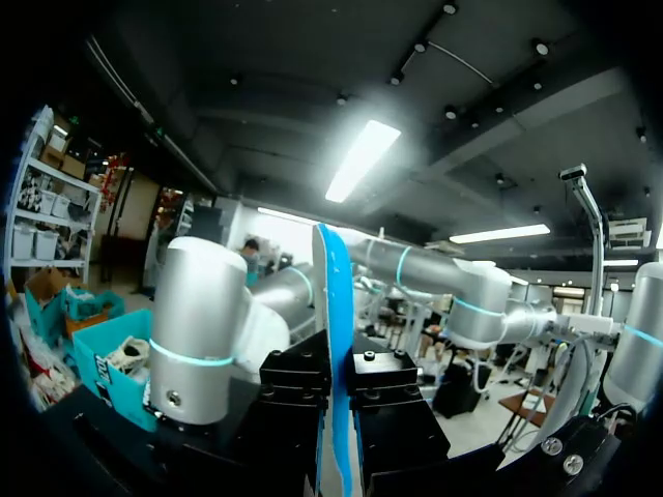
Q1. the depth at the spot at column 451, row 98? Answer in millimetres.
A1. 1477 mm.

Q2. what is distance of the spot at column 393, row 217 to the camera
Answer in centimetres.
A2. 472.9 cm.

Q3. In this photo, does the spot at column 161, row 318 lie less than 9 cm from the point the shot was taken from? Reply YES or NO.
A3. NO.

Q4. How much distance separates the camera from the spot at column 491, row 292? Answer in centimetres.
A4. 36.6 cm.

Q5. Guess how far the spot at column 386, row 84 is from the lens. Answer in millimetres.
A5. 1590 mm.

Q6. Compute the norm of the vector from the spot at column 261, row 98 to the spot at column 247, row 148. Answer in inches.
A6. 51.6 in.

